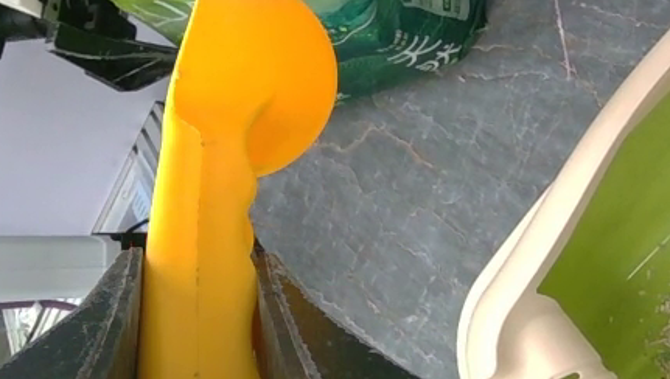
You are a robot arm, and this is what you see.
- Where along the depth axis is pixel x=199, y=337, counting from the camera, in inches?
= 4.5
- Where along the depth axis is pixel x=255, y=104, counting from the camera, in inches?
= 6.7
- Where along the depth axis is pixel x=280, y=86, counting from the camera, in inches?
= 7.1
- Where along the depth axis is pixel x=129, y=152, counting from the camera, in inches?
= 36.0
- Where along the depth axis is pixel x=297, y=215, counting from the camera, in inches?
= 25.6
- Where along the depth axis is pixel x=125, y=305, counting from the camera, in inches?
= 4.1
